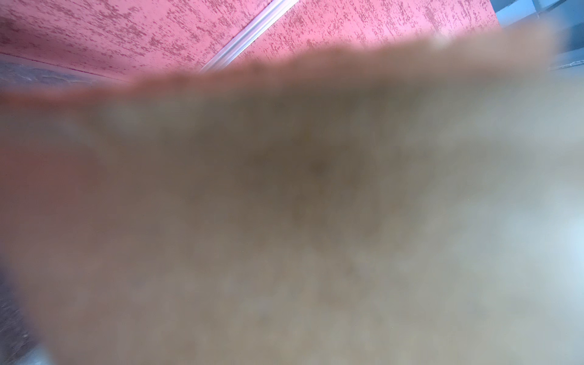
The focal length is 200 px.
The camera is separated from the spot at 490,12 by 24.4 in.
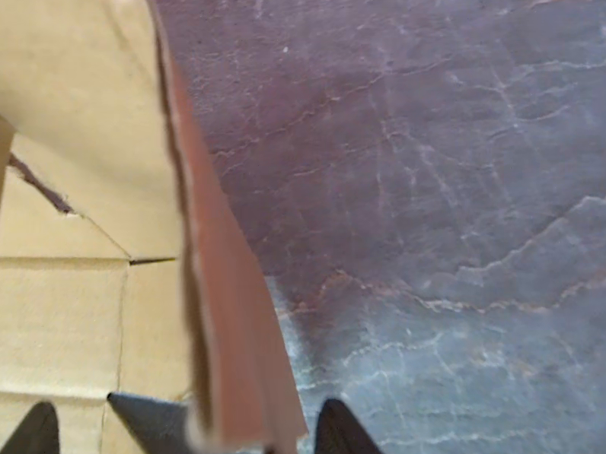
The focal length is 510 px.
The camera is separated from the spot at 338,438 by 3.6 in.
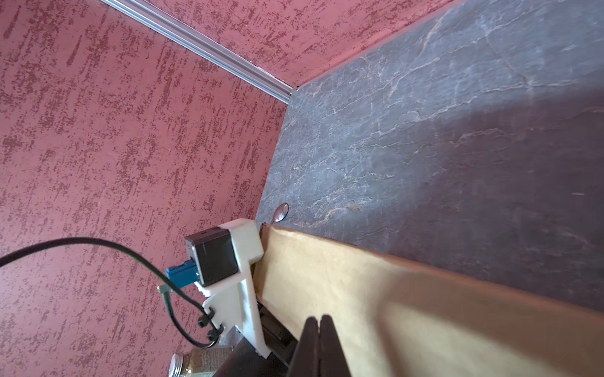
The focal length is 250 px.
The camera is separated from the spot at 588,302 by 5.8 in.
